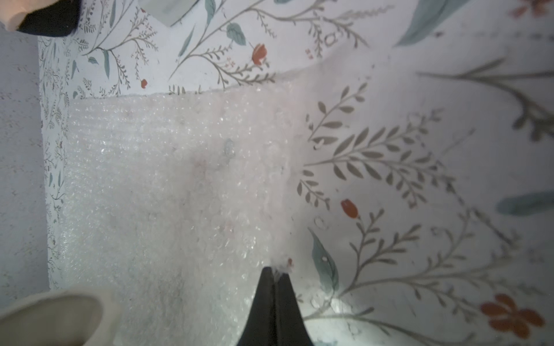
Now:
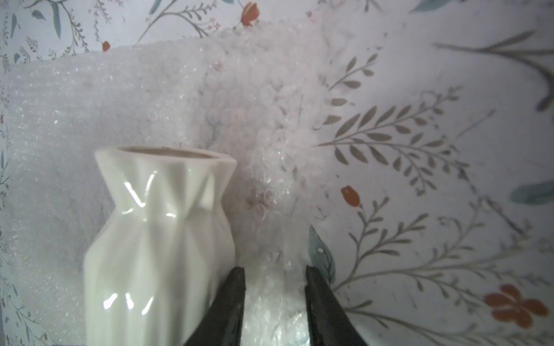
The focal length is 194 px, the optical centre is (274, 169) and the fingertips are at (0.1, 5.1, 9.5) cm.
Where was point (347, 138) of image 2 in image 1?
[344, 156]
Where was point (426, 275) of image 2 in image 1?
[423, 283]
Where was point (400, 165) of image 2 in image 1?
[392, 180]
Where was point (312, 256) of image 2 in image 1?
[317, 264]
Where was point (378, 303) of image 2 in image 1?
[379, 310]
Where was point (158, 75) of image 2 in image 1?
[184, 110]
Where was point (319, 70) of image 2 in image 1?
[317, 98]
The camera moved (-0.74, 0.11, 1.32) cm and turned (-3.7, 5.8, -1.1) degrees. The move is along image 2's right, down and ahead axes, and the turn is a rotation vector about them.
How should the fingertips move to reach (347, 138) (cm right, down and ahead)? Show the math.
Same point in image 1: (344, 156)
Lens distortion: small
With the camera's turn undone = (344, 156) rotated by (3.7, -5.8, 1.1) degrees = (323, 145)
Disparity in x = 323 - 347 = -24 px
Pixels from centre = 323 - 274 = 49 px
Depth = (focal length × move right - pixels from centre × move ahead) / disparity = (194 × (-0.74) - 49 × 1.32) / (-24) = (-143.56 - 64.68) / (-24) = -208.24 / (-24) = 8.7 cm
Right of the camera = (x - centre x) × depth / focal length = (347 - 274) × 8.7 / 194 = 3.3 cm
Down from the camera = (y - centre y) × depth / focal length = (138 - 169) × 8.7 / 194 = -1.4 cm
From the fingertips = (right, down, depth) - fingertips = (3.3, -1.4, 8.7) - (0.1, 5.1, 9.5) = (3.2, -6.5, -0.8) cm
Would closing now pinch that exact spot? no
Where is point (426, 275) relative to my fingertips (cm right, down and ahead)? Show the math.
Same point in image 1: (423, 283)
Lens distortion: small
With the camera's turn undone = (423, 283) rotated by (3.7, -5.8, 1.1) degrees = (388, 262)
Disparity in x = 388 - 426 = -38 px
Pixels from centre = 388 - 274 = 114 px
Depth = (focal length × move right - pixels from centre × move ahead) / disparity = (194 × (-0.74) - 114 × 1.32) / (-38) = (-143.56 - 150.48) / (-38) = -294.04 / (-38) = 7.7 cm
Right of the camera ≈ 6.1 cm
Down from the camera ≈ 4.0 cm
From the fingertips = (right, down, depth) - fingertips = (6.1, 4.0, 7.7) - (0.1, 5.1, 9.5) = (6.0, -1.1, -1.8) cm
Would closing now pinch that exact spot? no
